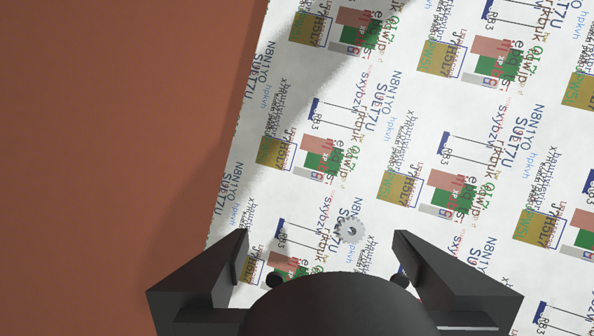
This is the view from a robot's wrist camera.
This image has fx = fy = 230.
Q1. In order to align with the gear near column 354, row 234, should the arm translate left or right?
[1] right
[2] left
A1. 1

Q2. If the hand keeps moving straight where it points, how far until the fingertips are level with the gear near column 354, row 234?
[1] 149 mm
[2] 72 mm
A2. 1

